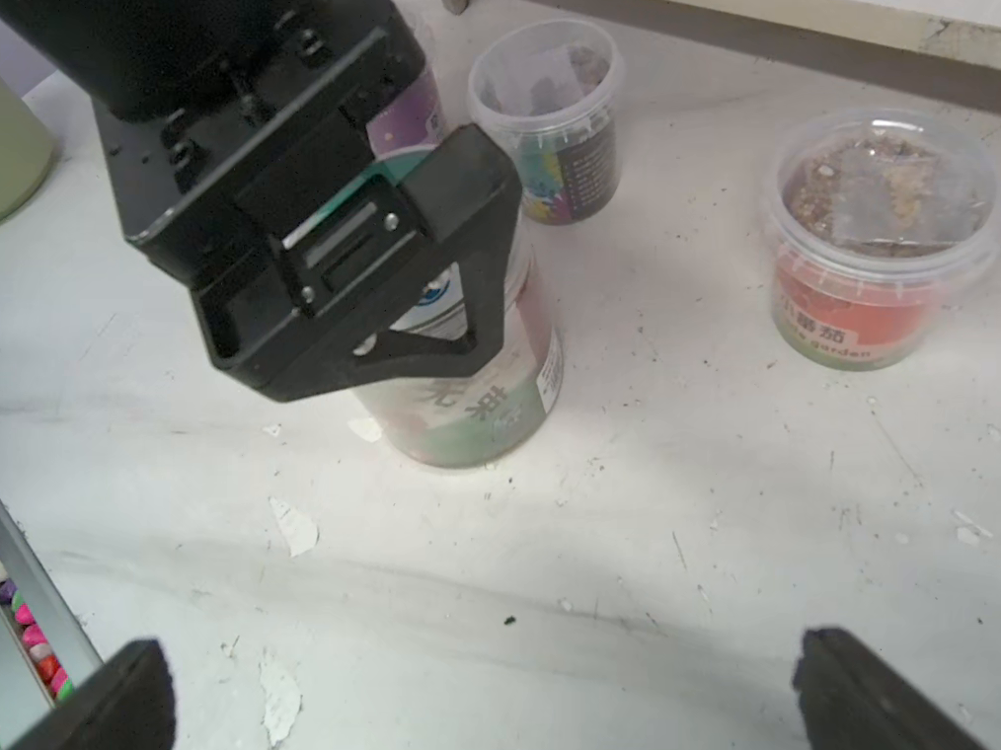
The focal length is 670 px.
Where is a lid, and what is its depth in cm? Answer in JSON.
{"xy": [546, 72], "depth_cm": 29.3}
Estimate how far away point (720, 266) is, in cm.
28.5
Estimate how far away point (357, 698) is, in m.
0.226
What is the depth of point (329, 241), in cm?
13.7
